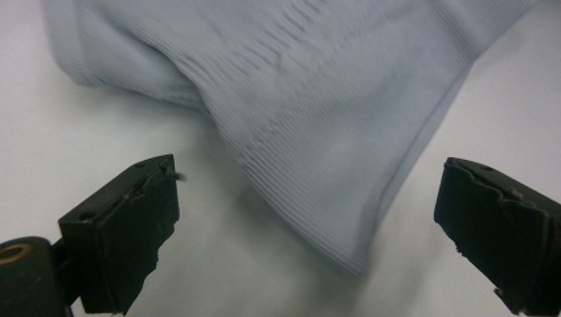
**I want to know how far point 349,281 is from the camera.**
116 millimetres

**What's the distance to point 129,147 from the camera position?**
133 millimetres

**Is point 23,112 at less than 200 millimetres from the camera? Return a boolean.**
true

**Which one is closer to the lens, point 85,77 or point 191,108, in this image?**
point 85,77

